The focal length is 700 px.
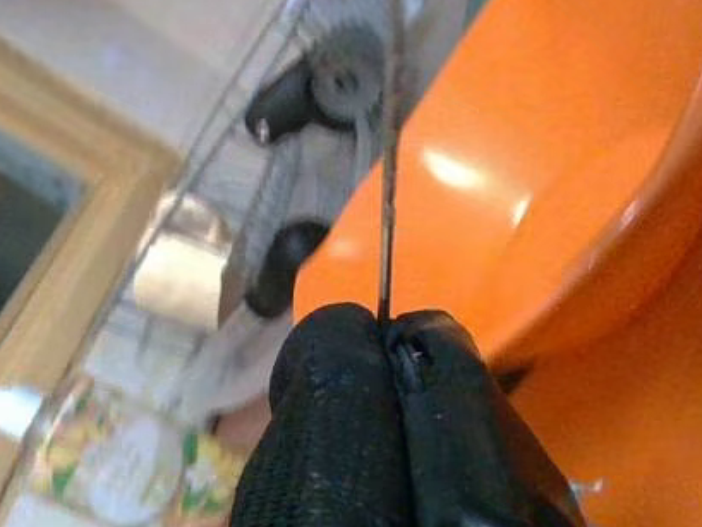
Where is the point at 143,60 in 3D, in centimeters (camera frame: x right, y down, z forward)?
(-23.8, -23.1, 79.0)

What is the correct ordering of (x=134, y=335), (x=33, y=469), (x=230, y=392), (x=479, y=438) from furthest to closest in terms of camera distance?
(x=134, y=335), (x=230, y=392), (x=33, y=469), (x=479, y=438)

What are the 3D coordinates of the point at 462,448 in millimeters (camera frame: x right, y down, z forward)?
(10, 17, 63)

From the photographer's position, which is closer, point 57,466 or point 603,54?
point 603,54

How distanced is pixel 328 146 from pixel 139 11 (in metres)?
0.413

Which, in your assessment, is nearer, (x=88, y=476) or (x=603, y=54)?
(x=603, y=54)

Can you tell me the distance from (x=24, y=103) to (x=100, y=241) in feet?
0.598

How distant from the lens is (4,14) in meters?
0.709

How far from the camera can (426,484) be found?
6.1 cm

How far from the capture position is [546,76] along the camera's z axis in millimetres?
267

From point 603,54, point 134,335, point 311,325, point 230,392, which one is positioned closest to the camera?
point 311,325

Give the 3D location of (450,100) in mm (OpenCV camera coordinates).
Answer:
(41, -68, 295)

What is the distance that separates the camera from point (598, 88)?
0.252 meters

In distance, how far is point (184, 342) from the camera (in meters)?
0.578

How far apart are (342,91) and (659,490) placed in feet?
1.382

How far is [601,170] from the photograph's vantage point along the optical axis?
9.86 inches

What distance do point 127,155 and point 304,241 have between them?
0.396m

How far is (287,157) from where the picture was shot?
26.82 inches

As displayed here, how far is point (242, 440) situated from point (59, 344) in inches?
7.67

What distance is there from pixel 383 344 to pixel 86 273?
0.578 m

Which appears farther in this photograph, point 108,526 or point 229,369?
point 229,369

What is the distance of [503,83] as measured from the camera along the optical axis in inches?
11.04

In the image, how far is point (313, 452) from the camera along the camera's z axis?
0.205 ft
